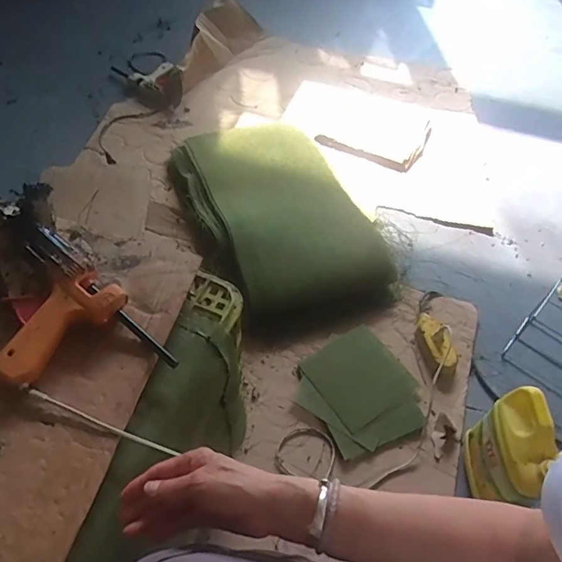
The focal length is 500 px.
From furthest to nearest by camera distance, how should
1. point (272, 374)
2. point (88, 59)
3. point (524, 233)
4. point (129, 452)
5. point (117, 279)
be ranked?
point (88, 59) → point (524, 233) → point (272, 374) → point (117, 279) → point (129, 452)

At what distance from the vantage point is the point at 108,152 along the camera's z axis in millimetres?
1298

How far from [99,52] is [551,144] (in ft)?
4.800

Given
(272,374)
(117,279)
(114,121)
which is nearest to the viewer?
(117,279)

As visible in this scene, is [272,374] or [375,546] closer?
[375,546]

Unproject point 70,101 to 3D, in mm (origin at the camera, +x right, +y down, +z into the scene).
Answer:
(-630, -537, 1480)

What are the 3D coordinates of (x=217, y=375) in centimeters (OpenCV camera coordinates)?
(-8.3, 12.4, 64.5)

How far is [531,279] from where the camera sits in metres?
1.163

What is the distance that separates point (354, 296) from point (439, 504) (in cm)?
67.4

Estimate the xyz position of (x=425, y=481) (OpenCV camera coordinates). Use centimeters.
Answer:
(25.2, 34.9, 86.1)

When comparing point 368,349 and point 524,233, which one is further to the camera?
point 524,233

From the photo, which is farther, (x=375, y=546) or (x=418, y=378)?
(x=418, y=378)

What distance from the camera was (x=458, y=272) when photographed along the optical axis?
1.159m

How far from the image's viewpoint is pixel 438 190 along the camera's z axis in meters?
1.408

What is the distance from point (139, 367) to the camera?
0.573 m

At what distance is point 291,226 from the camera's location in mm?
1063

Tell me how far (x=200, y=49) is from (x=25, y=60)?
607mm

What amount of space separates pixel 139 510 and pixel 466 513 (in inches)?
11.15

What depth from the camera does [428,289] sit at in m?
1.135

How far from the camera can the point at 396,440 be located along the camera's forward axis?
88.8cm

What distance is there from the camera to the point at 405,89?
1.651 metres

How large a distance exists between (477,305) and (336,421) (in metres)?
0.437

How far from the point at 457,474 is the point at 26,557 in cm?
69.2
